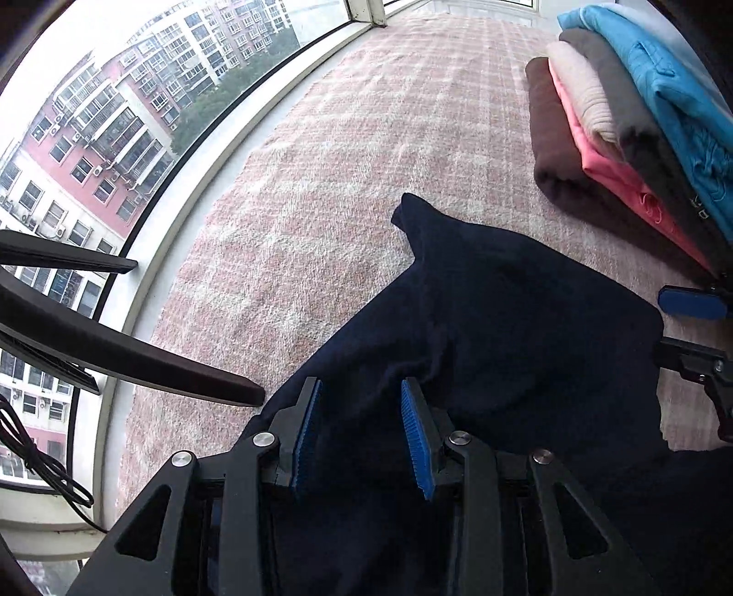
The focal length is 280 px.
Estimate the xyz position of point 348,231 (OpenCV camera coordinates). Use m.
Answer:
(-0.009, -0.046, 0.161)

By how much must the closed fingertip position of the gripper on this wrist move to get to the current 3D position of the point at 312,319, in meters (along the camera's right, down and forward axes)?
(-0.026, -0.029, 0.015)

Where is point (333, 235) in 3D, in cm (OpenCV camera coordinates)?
(-1.8, -4.4, 16.1)

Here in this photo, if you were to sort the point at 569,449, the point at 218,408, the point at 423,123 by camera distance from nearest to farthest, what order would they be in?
the point at 569,449 → the point at 218,408 → the point at 423,123

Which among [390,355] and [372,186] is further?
[372,186]

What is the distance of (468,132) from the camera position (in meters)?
0.18

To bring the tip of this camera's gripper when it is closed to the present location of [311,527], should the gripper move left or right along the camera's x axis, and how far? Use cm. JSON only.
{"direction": "left", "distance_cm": 2.4}

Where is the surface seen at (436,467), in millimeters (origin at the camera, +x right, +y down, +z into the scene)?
(20, 42, 64)

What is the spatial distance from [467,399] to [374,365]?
0.04m

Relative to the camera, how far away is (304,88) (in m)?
0.25

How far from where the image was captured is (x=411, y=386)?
10.5 cm

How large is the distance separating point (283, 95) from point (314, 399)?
323 millimetres

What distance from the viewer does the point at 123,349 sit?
2.92 inches

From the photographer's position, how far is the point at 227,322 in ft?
0.51

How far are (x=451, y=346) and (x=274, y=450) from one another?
0.279ft

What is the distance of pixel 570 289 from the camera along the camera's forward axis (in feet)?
0.38

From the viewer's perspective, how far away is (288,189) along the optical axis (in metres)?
0.18

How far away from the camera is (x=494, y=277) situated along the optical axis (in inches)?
4.89

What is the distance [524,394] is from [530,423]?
0.047 feet

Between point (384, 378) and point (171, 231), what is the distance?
21.4 centimetres

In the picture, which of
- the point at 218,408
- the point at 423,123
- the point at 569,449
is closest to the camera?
the point at 569,449

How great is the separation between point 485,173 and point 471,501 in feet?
0.60

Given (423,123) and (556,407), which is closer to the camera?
(556,407)

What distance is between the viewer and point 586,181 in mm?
114

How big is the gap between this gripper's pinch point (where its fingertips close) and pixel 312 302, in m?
0.05

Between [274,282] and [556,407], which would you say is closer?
[556,407]

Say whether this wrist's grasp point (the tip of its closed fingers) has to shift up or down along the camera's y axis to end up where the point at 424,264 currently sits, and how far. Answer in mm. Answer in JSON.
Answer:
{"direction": "up", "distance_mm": 57}
